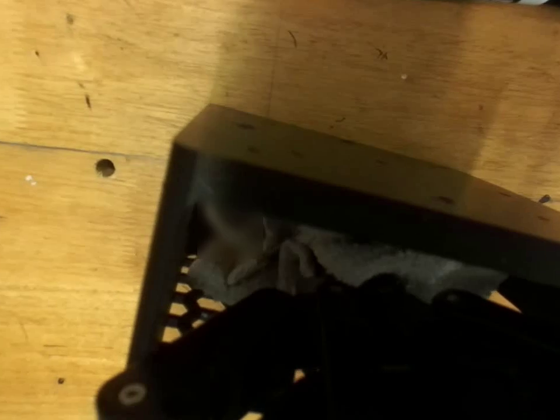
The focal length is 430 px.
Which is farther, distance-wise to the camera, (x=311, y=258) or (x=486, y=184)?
(x=486, y=184)

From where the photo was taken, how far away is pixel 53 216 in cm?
22.0

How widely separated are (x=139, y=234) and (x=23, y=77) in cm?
9.4

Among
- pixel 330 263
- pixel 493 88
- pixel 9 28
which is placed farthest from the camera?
pixel 493 88

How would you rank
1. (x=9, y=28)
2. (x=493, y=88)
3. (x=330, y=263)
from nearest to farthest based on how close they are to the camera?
1. (x=330, y=263)
2. (x=9, y=28)
3. (x=493, y=88)

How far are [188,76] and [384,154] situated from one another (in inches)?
4.00

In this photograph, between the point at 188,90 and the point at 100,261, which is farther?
the point at 100,261

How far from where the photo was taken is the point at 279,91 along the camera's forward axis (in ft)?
0.699

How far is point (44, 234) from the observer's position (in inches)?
8.77

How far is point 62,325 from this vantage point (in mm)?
239

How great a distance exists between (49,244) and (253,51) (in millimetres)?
147

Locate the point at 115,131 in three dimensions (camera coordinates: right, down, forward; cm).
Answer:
(-8.3, -3.9, 21.1)

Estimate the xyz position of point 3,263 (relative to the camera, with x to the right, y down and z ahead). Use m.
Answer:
(-0.150, 0.029, 0.225)

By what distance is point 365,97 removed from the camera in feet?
0.715

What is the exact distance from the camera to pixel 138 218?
0.739ft

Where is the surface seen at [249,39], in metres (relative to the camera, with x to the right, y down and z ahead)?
(-0.015, -0.082, 0.205)

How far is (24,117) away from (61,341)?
0.128 m

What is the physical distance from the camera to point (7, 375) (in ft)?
0.805

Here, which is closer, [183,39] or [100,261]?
[183,39]

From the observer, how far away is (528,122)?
0.754 ft

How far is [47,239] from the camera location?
8.81 inches

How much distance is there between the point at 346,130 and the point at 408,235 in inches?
5.04
